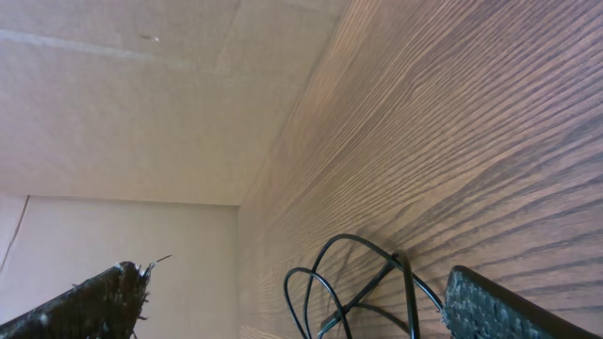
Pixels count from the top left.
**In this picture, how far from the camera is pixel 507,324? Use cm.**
6.9 centimeters.

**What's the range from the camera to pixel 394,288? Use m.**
0.254 meters.

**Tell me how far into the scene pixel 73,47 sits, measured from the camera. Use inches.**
15.6 inches.

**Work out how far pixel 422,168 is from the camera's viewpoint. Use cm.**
23.0 centimeters.

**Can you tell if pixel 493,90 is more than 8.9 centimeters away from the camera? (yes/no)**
Yes.

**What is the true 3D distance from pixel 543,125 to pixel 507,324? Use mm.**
124 millimeters.

